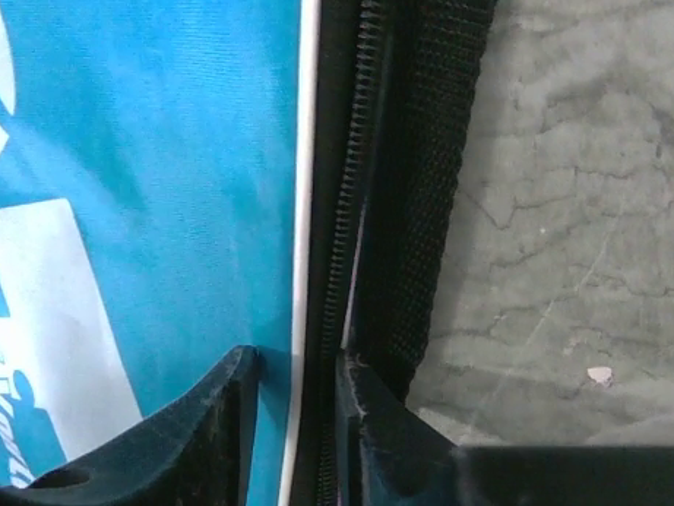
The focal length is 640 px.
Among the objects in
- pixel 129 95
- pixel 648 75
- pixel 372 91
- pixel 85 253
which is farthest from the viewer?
pixel 85 253

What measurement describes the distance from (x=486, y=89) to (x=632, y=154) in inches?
1.06

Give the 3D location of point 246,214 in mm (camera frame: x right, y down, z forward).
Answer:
(-21, -9, 145)

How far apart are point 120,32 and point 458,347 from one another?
10.3cm

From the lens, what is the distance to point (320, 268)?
139 mm

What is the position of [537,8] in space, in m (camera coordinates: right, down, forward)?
(0.033, -0.040, 0.106)

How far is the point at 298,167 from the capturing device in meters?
0.133

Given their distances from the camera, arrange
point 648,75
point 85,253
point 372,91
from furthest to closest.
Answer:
point 85,253 → point 372,91 → point 648,75

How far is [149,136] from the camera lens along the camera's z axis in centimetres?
15.1

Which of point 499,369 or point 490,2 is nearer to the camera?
point 490,2

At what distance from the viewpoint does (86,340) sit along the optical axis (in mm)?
185

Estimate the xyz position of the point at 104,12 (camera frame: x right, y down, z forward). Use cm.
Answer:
(-5.2, -5.4, 14.4)

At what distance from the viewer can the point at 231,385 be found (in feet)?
0.376

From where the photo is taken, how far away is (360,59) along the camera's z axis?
12.1cm

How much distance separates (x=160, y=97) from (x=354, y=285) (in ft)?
0.203

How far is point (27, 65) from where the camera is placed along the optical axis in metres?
0.158

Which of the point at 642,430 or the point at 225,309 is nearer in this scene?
the point at 642,430

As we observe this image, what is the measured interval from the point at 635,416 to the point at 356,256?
0.208 feet

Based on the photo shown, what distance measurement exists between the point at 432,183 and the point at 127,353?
0.105 metres

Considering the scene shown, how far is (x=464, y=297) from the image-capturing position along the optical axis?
0.431ft

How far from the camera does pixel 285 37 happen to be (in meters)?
0.125

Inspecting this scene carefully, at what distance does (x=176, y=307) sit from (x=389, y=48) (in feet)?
0.288

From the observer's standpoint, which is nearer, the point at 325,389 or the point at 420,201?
the point at 420,201
